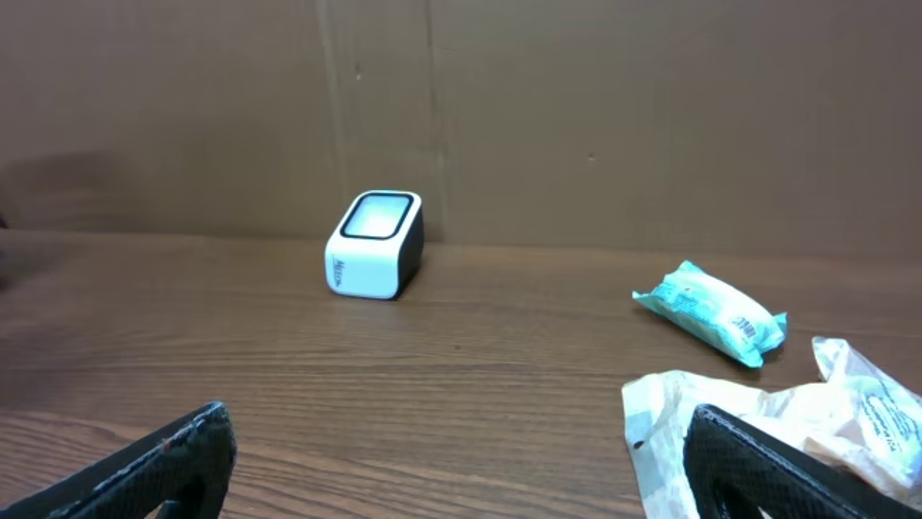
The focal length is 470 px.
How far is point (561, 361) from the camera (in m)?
0.408
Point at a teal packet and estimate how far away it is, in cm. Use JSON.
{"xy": [718, 315], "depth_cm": 39.1}
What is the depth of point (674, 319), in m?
0.434
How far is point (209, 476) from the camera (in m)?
0.086
